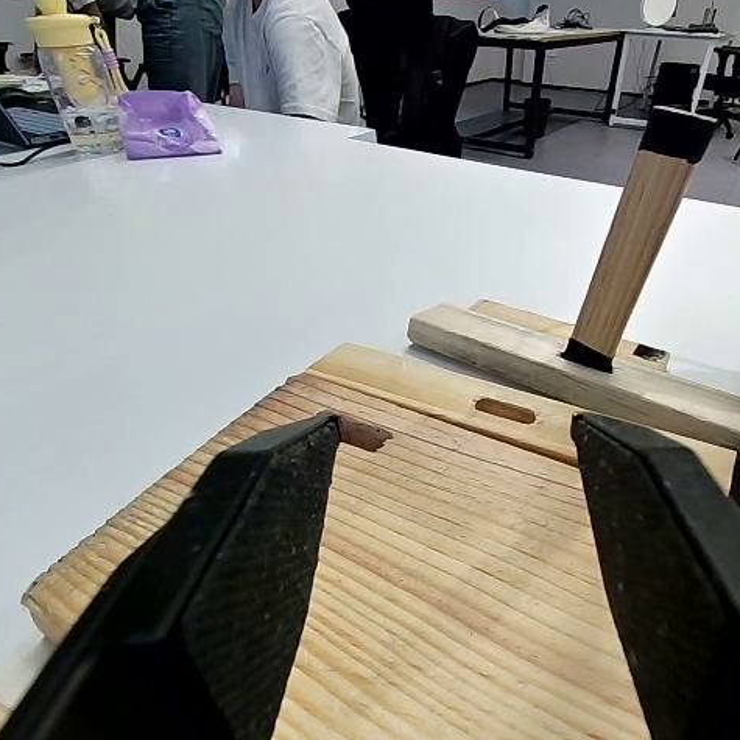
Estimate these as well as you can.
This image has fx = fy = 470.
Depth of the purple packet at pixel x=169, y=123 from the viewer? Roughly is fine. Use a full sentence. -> The purple packet at pixel x=169, y=123 sits 63 centimetres from the camera.
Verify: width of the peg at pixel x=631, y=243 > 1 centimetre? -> Yes.
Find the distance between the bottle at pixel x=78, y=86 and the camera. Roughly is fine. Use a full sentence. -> The bottle at pixel x=78, y=86 lies at roughly 60 centimetres from the camera.
